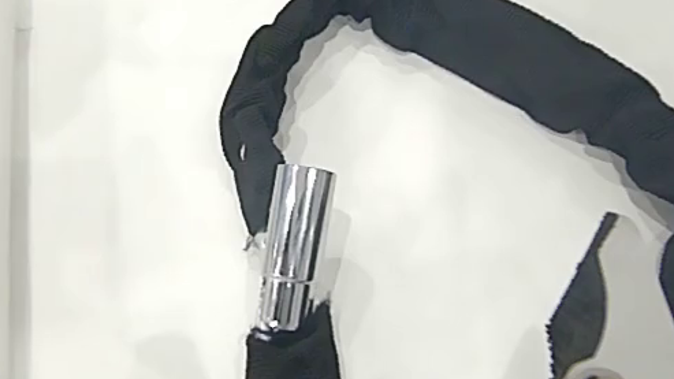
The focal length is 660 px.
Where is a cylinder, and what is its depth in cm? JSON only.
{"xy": [300, 207], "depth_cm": 19.4}
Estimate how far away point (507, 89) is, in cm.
23.6
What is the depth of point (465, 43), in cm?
24.0
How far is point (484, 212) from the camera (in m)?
0.226
